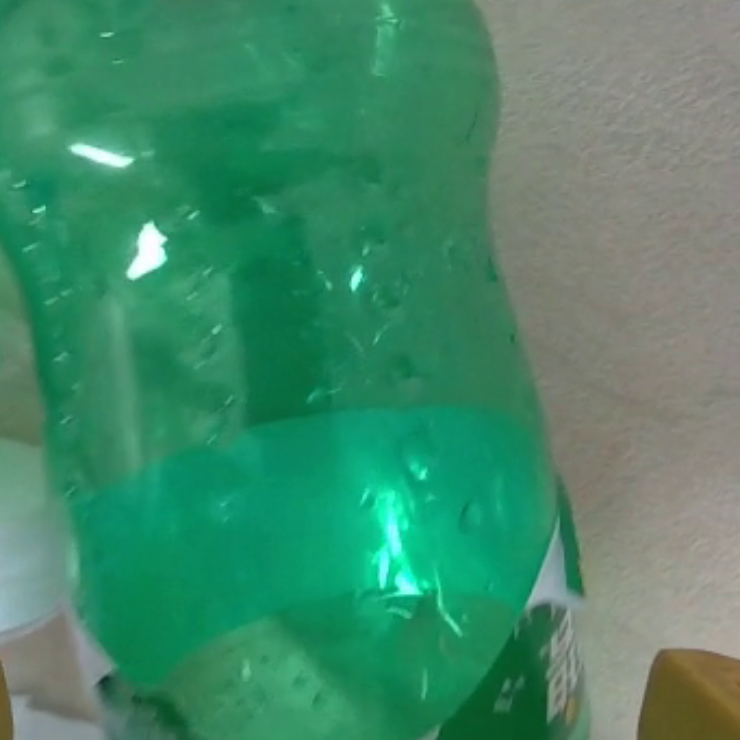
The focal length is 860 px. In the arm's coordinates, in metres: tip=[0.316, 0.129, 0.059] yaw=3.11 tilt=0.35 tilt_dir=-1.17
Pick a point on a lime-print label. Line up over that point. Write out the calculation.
Lime-print label: at (513, 723)
Going straight down, the gripper lands at: (324, 689)
Offset right in the picture ~ 0.020 m
Offset up in the picture ~ 0.001 m
Picture right, in the arm's axes = (cos(yaw), sin(yaw)) = (cos(3.11), sin(3.11)) = (-1.000, 0.032)
Picture up, in the arm's axes = (-sin(yaw), cos(yaw)) = (-0.032, -1.000)
Move = offset right * picture right + offset up * picture up = 0.020 * (-1.000, 0.032) + 0.001 * (-0.032, -1.000) = (-0.020, 0.000) m
Target = tip + move = (0.316, 0.129) + (-0.020, 0.000) = (0.296, 0.129) m
Length of the move = sqrt((-0.020)**2 + 0.000**2) = 0.02000 m
Lined up before moving (within 0.02 m)? 0.02000 >= 0.02, so no
